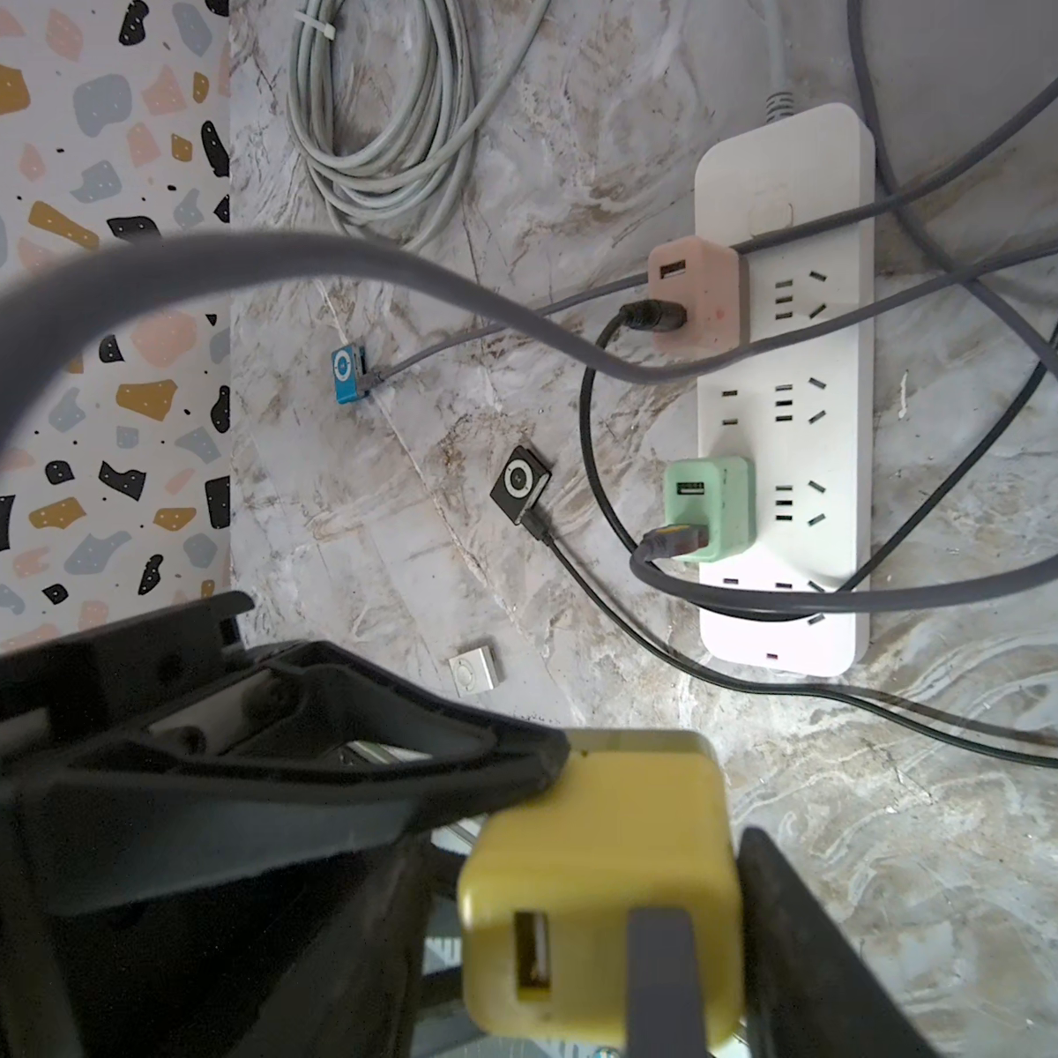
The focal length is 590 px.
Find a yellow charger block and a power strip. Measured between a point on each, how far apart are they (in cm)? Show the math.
Yellow charger block: at (618, 843), depth ≈ 9.0 cm
Power strip: at (788, 406), depth ≈ 26.4 cm
Difference across the image ≈ 12.9 cm
Depth difference = 26.4 - 9.0 = 17.4 cm
Distance = sqrt(difference across the image^2 + depth difference^2) = sqrt(12.9^2 + 17.4^2) = 21.7 cm
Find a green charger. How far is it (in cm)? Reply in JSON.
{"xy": [706, 487], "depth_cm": 24.4}
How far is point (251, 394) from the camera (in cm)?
58.4
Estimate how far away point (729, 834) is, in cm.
9.5
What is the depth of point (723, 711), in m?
0.33
